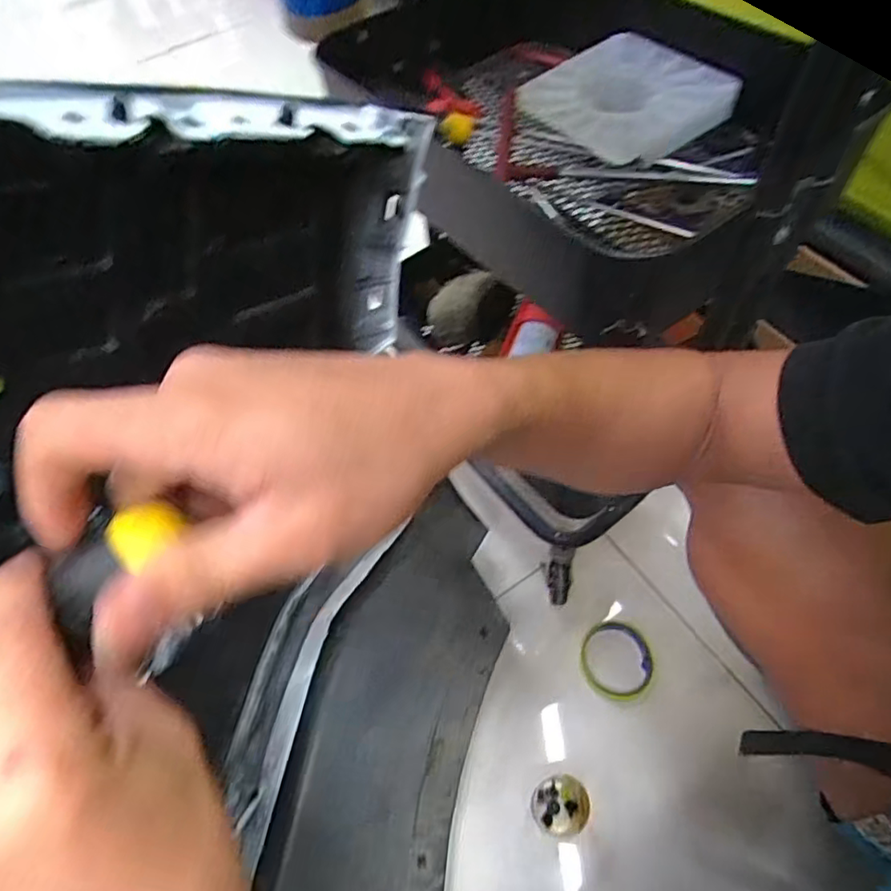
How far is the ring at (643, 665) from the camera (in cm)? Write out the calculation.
Edges: (616, 620), (616, 701)
True size ≈ 9.7 cm
Size in pixels = 701 - 620 = 81 px
Focal length ≈ 580 px
Depth = focal length * true size / size in pixels = 580 * 9.7 / 81 = 69.5 cm
